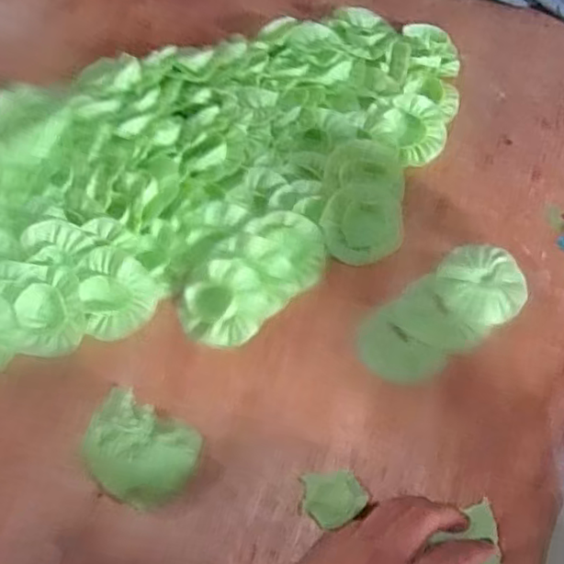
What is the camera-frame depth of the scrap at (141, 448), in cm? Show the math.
Opposite edges: (87, 425), (188, 483)
Actual size across the line of sight ≈ 8.1 cm
Size in the image = √((188 − 87)² + (483 − 425)²) = 116 px
Focal length ≈ 620 px
Depth = focal length × actual size / size in the image = 620 × 8.1 / 116 = 43.3 cm
